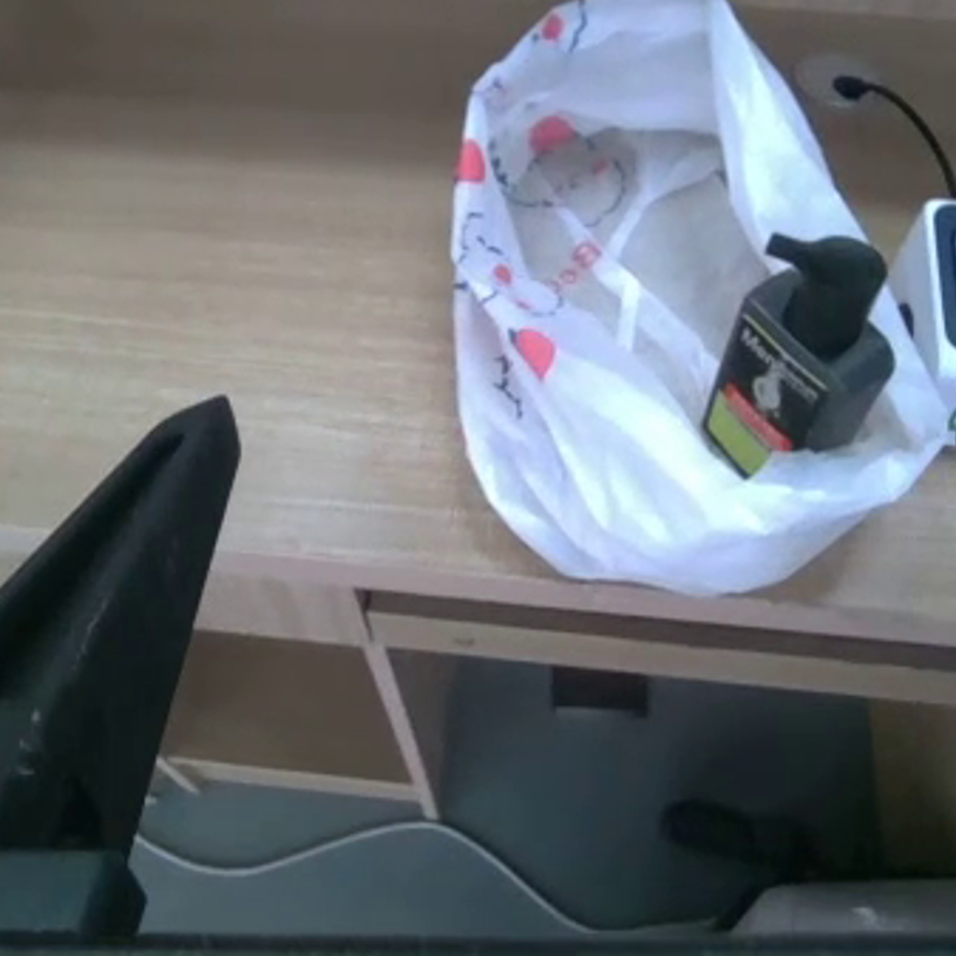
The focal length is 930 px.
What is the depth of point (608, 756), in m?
1.066
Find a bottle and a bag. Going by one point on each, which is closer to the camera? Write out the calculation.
Bottle: pixel (807, 358), depth ≈ 37.5 cm
Bag: pixel (636, 160), depth ≈ 56.2 cm
Comparison: 37.5 < 56.2
Closer to the camera: bottle
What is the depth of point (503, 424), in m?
0.418
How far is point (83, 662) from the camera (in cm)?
8.5
